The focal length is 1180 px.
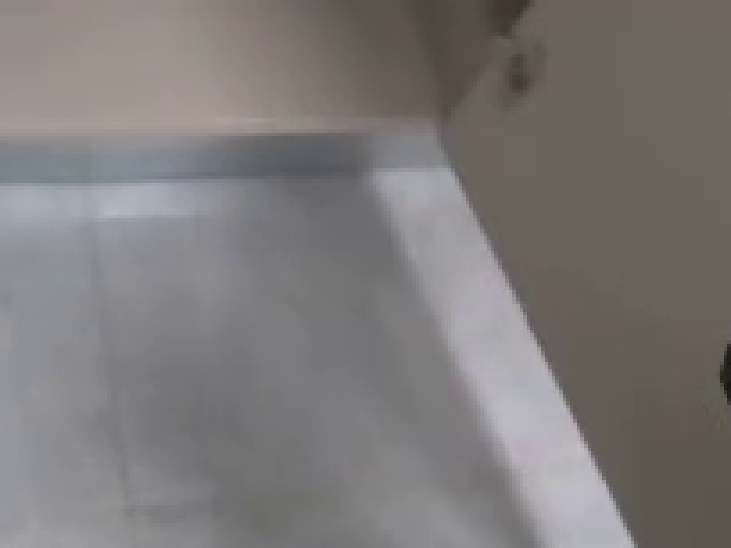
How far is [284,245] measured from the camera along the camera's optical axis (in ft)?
3.105

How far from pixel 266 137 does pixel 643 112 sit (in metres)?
0.265

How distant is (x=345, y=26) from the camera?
2.865ft

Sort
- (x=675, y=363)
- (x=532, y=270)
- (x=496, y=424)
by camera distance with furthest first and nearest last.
(x=496, y=424), (x=532, y=270), (x=675, y=363)

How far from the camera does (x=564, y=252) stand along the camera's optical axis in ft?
2.548

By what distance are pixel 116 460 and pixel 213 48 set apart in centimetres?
30.0

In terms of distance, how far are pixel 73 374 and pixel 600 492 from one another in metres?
0.439

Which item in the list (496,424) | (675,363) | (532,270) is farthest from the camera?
(496,424)

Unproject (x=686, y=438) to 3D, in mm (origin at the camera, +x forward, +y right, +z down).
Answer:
(699, 187, 99)

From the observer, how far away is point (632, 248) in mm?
721

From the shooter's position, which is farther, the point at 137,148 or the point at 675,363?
the point at 137,148

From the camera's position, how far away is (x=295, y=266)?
0.941 m

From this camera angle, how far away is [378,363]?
3.064 feet

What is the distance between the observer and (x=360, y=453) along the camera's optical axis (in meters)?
0.896

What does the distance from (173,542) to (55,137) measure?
0.296 metres

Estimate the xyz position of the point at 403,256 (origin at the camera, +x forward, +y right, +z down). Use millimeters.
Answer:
(982, 30, -12)

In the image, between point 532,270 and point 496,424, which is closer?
point 532,270

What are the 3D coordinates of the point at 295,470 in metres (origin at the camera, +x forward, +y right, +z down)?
(0.870, -0.052, 0.150)

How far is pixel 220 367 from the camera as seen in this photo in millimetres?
883

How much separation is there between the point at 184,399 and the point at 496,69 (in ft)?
1.058

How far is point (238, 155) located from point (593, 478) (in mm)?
390

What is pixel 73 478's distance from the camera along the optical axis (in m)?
0.805
